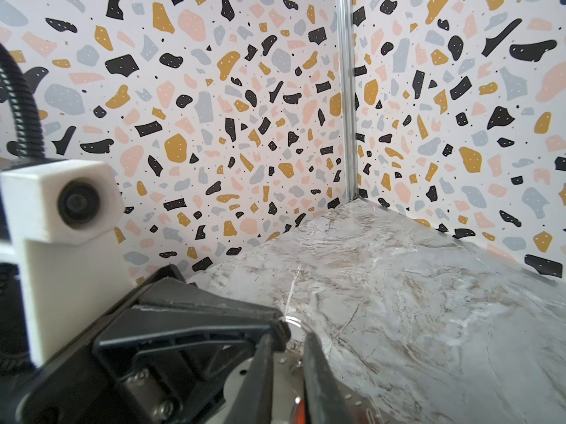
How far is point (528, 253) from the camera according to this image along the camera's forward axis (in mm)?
488

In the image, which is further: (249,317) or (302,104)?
(302,104)

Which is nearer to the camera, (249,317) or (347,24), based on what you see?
(249,317)

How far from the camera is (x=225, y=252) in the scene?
29.86 inches

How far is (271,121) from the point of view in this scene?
70.2cm

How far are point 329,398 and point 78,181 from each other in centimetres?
12.4

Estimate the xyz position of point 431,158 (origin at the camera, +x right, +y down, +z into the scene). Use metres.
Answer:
(0.387, -0.130, 0.606)

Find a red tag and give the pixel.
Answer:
[298,410]

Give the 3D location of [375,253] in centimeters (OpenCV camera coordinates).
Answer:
(23.4, 9.7, 59.5)

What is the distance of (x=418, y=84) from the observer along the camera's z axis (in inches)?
22.59

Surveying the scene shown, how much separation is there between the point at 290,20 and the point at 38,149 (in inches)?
27.96

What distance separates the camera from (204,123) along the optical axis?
2.057 feet

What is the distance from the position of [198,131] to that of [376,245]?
1.781 feet

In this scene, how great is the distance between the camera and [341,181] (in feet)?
2.898

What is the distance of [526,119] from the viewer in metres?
0.426

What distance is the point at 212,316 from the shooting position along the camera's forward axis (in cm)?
10.9

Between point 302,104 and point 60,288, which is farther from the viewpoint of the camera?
point 302,104

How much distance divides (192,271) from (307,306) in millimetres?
400

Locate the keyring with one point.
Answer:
(295,322)
